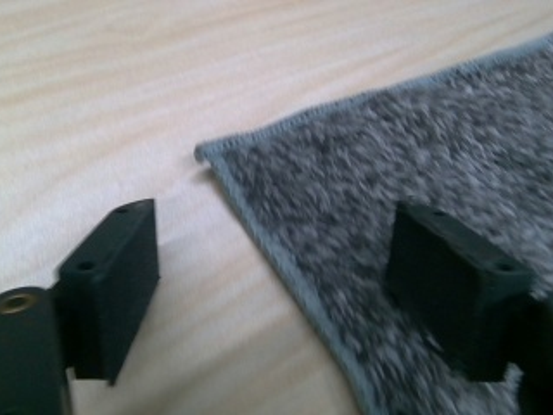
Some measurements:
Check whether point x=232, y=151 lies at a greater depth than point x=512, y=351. yes
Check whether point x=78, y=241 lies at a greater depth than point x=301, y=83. no
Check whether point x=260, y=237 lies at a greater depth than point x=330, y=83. no
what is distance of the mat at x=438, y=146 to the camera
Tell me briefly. Looks like 147 millimeters.
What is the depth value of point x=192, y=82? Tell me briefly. About 138 millimeters.
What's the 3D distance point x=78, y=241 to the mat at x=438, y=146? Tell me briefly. My estimate is 130 millimeters.
